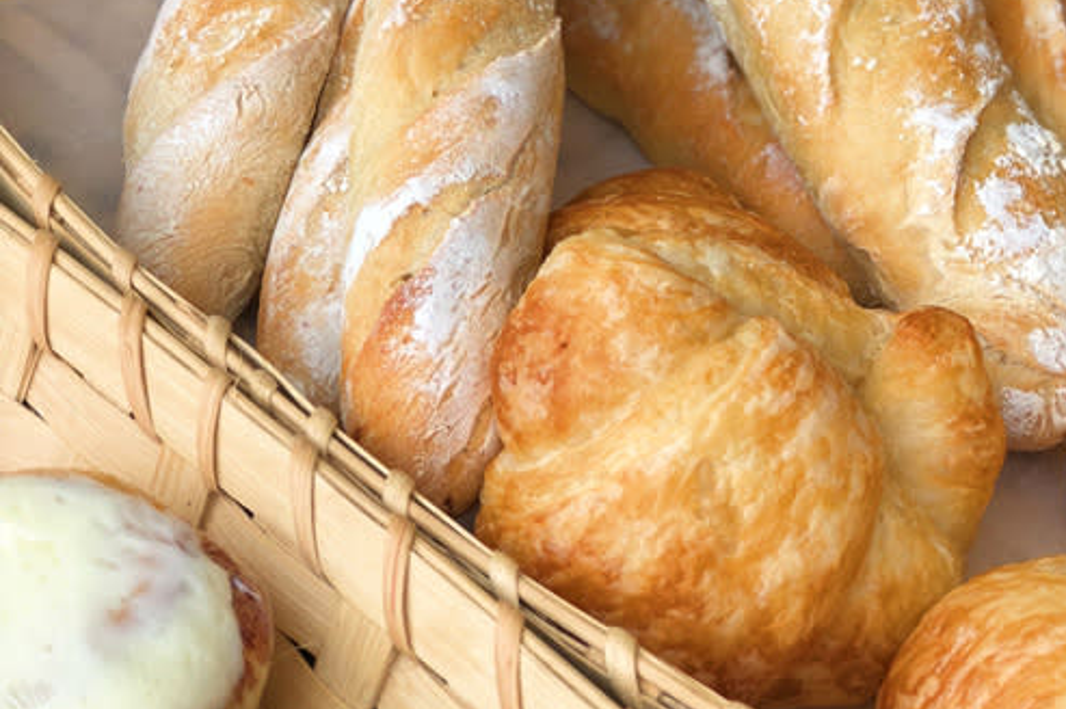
Would a 300 mm slot accommodate the croissant at pixel <731, 446> widthwise? Yes or no? -> Yes
From this vantage point, how far off is the croissant at pixel <731, 446>? -> 613 mm
